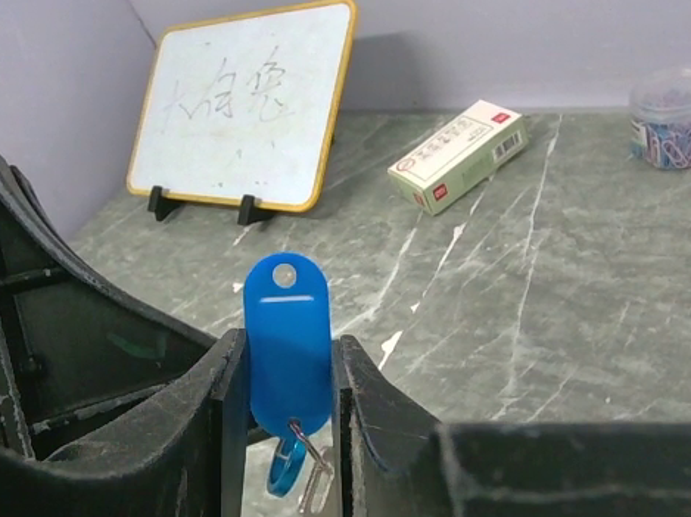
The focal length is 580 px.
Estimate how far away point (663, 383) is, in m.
0.330
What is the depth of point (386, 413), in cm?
9.1
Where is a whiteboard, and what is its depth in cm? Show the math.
Location: (243, 89)
Edges: (220, 202), (259, 13)
Apparent span = √((259 - 220)² + (202 - 13)²) = 193 px
Real span ≈ 20.9 cm
Distance from the camera = focal length · real span / apparent span = 580 · 20.9 / 193 = 62.8 cm
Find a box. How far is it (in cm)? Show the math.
Location: (463, 153)
Edges: (405, 196), (516, 113)
Apparent span = √((516 - 405)² + (196 - 113)²) = 139 px
Real span ≈ 11.8 cm
Distance from the camera = focal length · real span / apparent span = 580 · 11.8 / 139 = 49.2 cm
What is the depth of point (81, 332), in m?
0.160
